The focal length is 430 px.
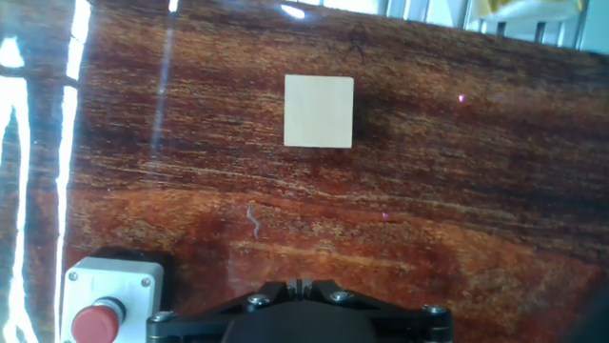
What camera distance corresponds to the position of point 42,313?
420mm

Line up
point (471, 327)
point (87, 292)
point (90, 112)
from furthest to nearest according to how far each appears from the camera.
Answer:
point (471, 327)
point (90, 112)
point (87, 292)

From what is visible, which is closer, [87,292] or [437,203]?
[87,292]

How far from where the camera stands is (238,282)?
0.43 m

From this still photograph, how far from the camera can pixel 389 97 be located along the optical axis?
42.6cm

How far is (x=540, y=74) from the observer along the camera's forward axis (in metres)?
0.43

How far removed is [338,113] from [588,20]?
28.2cm

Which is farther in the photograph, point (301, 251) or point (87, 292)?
point (301, 251)

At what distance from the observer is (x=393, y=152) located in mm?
429

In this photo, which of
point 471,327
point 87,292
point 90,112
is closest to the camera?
point 87,292

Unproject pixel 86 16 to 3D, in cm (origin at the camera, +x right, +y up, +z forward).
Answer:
(-20.7, 14.1, 40.4)

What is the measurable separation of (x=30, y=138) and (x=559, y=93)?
518 millimetres

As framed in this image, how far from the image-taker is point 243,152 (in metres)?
0.42

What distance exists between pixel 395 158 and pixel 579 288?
0.783 feet

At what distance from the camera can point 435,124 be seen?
0.43 meters

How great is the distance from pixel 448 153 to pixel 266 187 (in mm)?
185

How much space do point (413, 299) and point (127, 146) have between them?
0.32 m

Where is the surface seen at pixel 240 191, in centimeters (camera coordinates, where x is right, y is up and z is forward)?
(-6.6, -2.4, 42.4)

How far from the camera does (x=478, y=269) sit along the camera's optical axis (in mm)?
442

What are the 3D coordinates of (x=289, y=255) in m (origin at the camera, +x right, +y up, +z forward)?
(-0.018, -0.089, 0.432)

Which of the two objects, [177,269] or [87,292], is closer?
[87,292]

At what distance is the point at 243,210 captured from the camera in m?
0.43

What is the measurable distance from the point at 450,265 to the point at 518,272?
0.07 m
